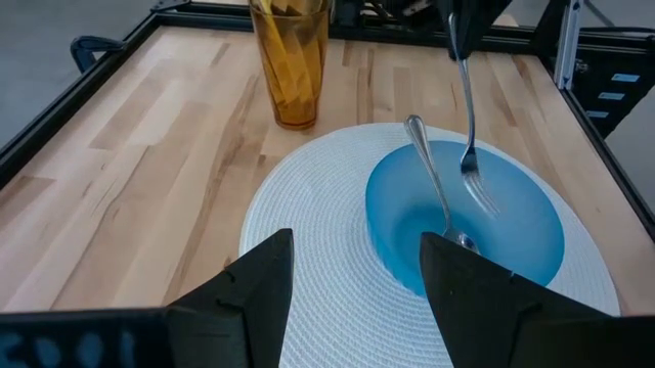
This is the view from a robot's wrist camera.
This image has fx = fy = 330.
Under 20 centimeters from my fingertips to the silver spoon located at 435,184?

no

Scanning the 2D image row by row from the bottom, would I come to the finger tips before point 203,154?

yes

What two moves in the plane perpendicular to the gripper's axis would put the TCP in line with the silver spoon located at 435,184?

10.2 centimeters right, 6.0 centimeters down

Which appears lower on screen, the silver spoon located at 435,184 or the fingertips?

the fingertips

